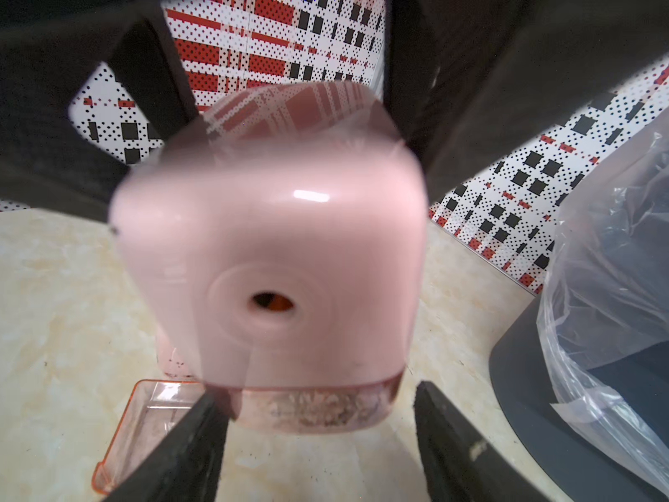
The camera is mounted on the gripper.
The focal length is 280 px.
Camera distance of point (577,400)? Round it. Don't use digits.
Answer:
Twenty-two centimetres.
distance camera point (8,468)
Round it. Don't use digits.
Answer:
Sixteen centimetres.
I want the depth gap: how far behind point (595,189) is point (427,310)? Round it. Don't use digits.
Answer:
Sixteen centimetres.
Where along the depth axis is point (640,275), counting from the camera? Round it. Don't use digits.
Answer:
Nineteen centimetres.
